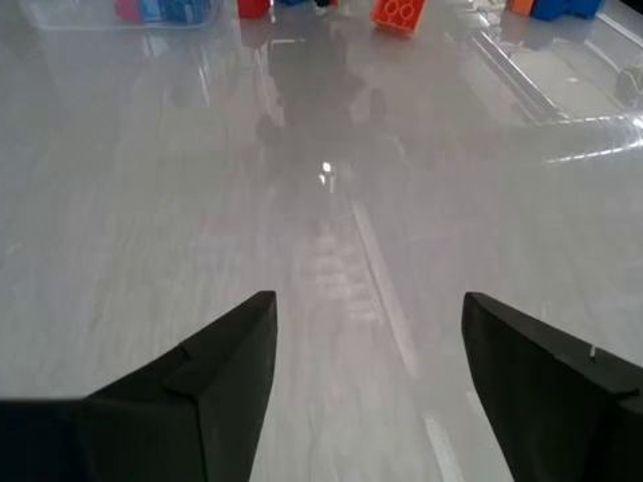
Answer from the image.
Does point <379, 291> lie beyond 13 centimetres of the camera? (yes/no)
yes

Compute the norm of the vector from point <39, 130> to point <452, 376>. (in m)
about 0.329 metres

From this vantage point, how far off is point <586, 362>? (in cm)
about 6.8 centimetres

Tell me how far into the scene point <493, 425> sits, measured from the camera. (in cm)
about 9.0 centimetres

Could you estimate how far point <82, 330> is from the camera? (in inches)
about 8.4 inches

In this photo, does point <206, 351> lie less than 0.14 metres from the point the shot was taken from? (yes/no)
yes

